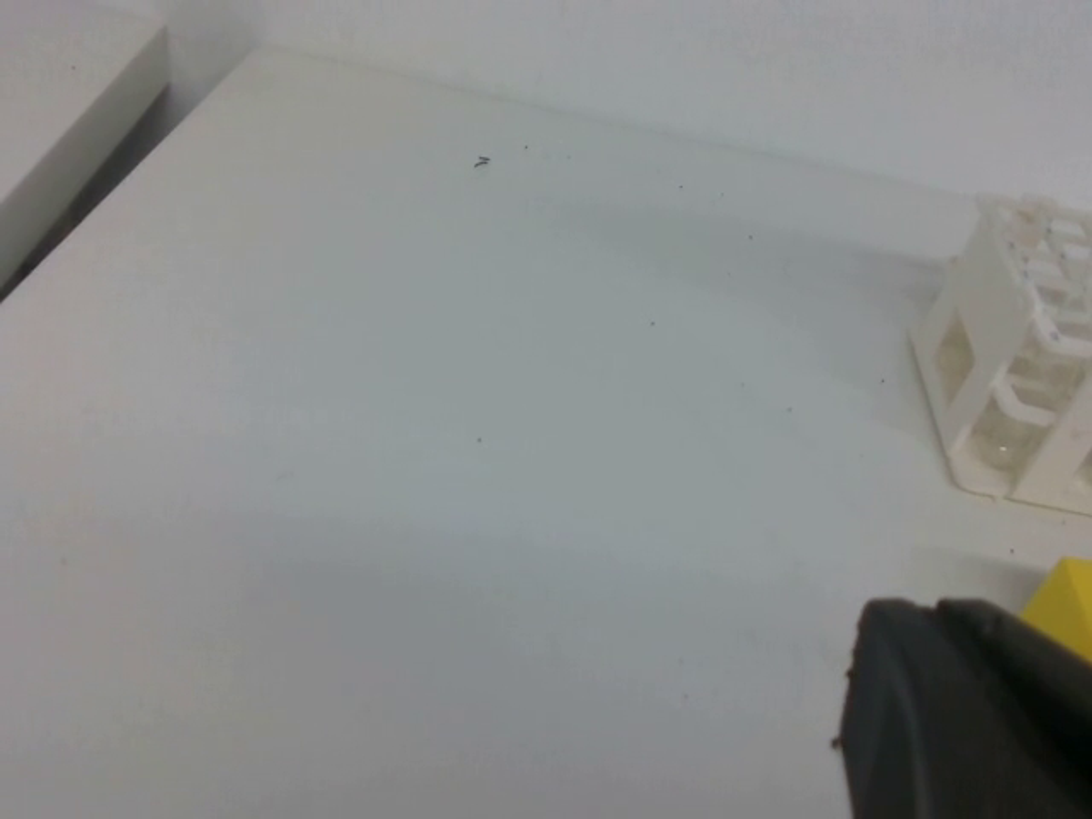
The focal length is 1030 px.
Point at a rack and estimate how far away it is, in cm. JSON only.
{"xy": [1014, 391], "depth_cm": 39.7}
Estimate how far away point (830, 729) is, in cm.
30.7
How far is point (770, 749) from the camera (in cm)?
29.4
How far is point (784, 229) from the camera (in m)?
0.56
